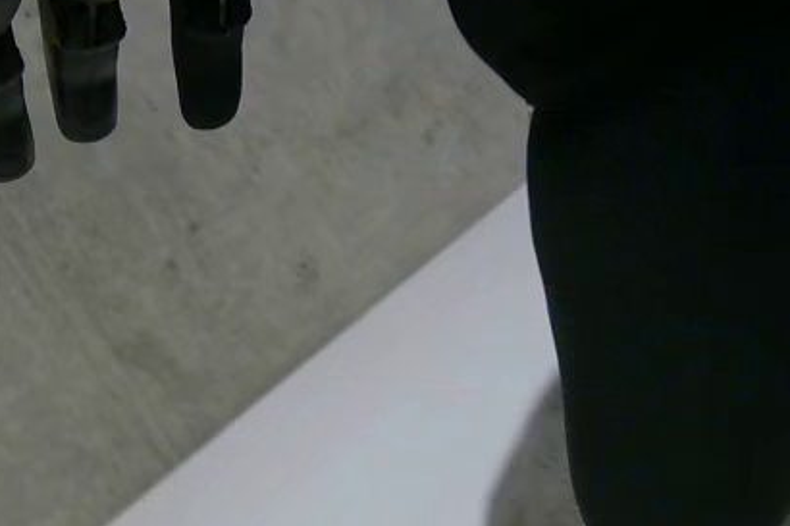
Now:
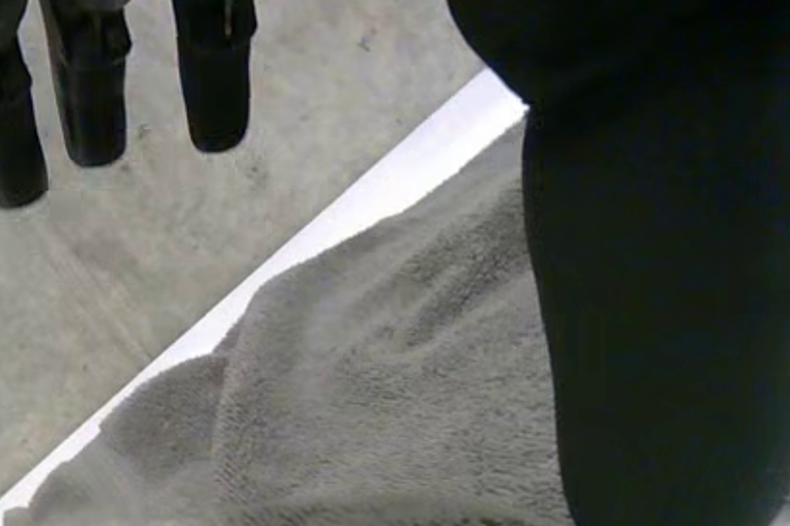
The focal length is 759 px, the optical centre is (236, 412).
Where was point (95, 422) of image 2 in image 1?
[120, 519]
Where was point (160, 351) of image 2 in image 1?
[191, 451]
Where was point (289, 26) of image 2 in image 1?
[353, 118]
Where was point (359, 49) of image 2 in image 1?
[422, 141]
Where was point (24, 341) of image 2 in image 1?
[55, 440]
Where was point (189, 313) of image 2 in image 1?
[224, 412]
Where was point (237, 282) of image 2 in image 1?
[276, 381]
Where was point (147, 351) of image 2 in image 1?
[177, 451]
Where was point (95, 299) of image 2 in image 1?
[130, 398]
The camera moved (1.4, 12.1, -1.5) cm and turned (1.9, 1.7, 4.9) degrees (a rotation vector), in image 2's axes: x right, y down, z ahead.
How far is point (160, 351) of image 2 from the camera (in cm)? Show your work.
Same point in image 1: (191, 451)
Lens distortion: small
Without the rotation = (191, 451) rotated by (-1.9, -1.7, -4.9) degrees = (173, 481)
Disparity in y = 481 - 351 = 130 px
Pixels from centre = 481 - 412 = 69 px
Depth = (focal length * move down - pixels from centre * move ahead) / disparity = (759 * 12.1 - 69 * (-1.5)) / 130 = (9183.9 - (-103.5)) / 130 = 9287.4 / 130 = 71.4 cm
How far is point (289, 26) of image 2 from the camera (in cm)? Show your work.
Same point in image 1: (353, 118)
Lens distortion: small
Without the rotation = (353, 118) rotated by (-1.9, -1.7, -4.9) degrees = (305, 140)
Disparity in y = 140 - 26 = 114 px
Pixels from centre = 140 - 412 = -272 px
Depth = (focal length * move down - pixels from centre * move ahead) / disparity = (759 * 12.1 - (-272) * (-1.5)) / 114 = (9183.9 - 408) / 114 = 8775.9 / 114 = 77.0 cm
